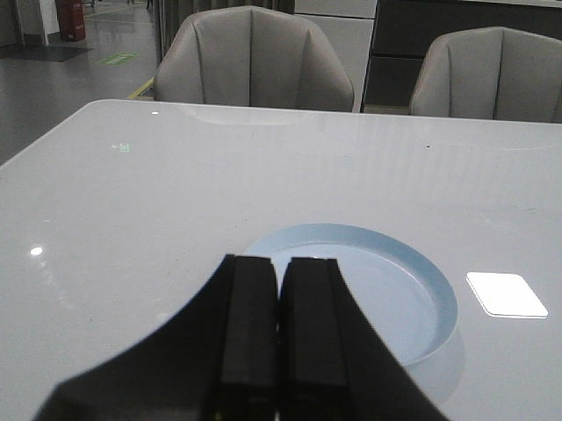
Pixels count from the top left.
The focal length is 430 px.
What's the range from the camera to the point at column 479, row 332?
Approximately 34.7 cm.
What's the range from the camera to the point at column 455, row 158?
Approximately 69.5 cm.
What's the range from the camera to the point at column 54, row 279?
Approximately 37.6 cm.
What's the range from the camera to the point at column 163, row 89?
Approximately 100.3 cm.
What's the range from the camera to the point at column 92, row 200?
Approximately 50.3 cm.
What's the range from the camera to the point at column 90, row 408?
Approximately 6.1 cm.
